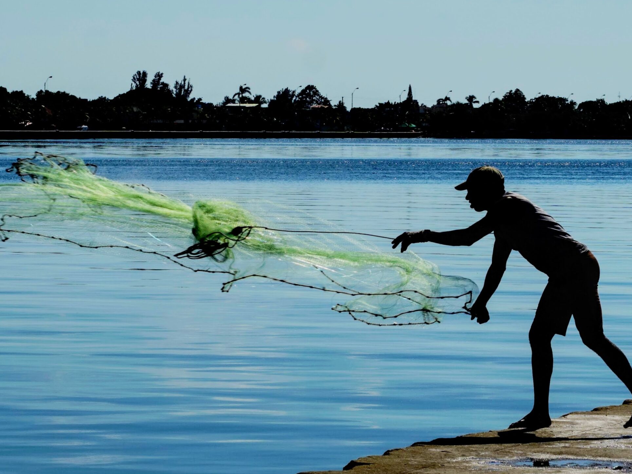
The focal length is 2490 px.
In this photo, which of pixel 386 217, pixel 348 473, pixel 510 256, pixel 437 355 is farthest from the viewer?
pixel 386 217

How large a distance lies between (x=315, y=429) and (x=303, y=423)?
36 centimetres

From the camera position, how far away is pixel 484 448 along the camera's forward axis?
15518 millimetres

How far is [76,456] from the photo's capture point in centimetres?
1855

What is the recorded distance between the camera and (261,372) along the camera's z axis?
82.8ft

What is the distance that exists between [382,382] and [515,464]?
10.0 metres

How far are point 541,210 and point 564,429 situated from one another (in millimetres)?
1489

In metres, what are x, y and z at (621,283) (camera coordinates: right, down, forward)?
(5.02, 0.76, 40.97)

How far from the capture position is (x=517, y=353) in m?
28.1

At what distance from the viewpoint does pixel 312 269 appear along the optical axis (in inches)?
728

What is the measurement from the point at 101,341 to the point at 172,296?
8.75 metres

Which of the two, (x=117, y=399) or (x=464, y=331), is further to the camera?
(x=464, y=331)

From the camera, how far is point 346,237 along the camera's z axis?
1985 cm

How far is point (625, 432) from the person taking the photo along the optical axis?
1638 cm

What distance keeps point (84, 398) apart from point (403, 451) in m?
7.66

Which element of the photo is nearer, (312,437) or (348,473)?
(348,473)

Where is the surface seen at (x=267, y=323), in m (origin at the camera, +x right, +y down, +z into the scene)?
(-0.63, 1.13, 32.46)

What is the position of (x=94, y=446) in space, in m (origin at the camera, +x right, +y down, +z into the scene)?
(-1.71, 1.61, 19.10)

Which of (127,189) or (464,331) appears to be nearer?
(127,189)

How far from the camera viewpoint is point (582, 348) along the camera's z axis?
2935 cm

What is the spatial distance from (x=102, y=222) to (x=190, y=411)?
3258 millimetres

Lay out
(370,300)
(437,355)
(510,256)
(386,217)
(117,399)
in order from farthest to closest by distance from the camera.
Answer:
(386,217) > (510,256) > (437,355) > (117,399) > (370,300)

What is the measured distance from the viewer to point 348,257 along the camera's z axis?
61.0ft
